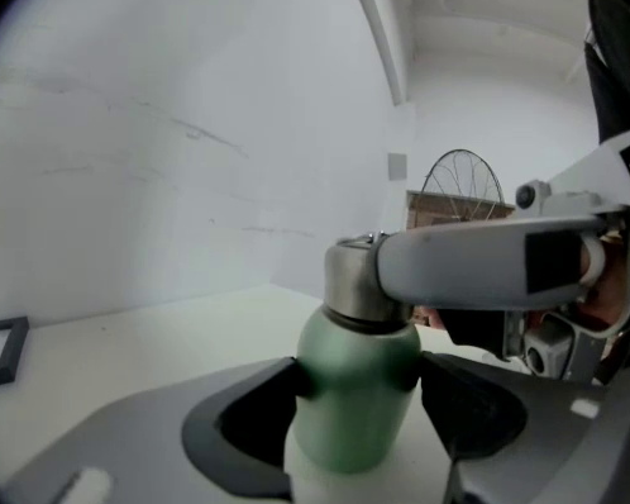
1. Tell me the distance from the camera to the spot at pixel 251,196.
approximately 39.7 centimeters
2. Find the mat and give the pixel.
I can't find the mat in this picture.
